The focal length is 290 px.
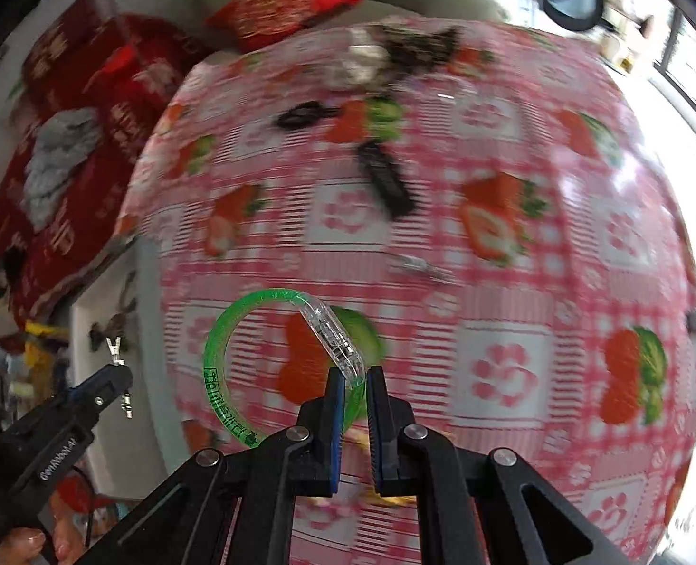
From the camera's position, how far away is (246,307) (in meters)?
0.141

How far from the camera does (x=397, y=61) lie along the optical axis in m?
0.280

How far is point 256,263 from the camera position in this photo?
25.5cm

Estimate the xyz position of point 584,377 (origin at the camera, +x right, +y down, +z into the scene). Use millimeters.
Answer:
(170, 65, 151)

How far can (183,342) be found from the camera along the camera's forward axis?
25.6cm

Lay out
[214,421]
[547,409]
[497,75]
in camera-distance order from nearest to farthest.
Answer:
[547,409] < [214,421] < [497,75]

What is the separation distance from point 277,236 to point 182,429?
0.211 m

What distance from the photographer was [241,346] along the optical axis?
0.769ft

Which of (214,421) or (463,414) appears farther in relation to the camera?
(214,421)

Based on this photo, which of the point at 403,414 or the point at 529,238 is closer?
the point at 403,414

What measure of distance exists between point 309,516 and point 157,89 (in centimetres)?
112.5

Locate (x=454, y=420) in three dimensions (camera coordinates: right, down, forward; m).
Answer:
(0.072, 0.092, 0.172)

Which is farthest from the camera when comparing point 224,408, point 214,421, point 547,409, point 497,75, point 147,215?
point 147,215

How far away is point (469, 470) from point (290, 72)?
494mm

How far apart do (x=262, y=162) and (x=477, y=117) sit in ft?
0.766

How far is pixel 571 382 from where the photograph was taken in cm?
15.3

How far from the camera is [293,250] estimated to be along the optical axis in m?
0.248

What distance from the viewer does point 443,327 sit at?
0.194 metres

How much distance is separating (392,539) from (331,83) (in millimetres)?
459

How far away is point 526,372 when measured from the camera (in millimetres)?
167

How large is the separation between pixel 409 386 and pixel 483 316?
72 millimetres

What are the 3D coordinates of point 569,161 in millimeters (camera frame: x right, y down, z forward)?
(208, -120, 201)

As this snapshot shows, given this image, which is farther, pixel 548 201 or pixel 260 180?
pixel 260 180
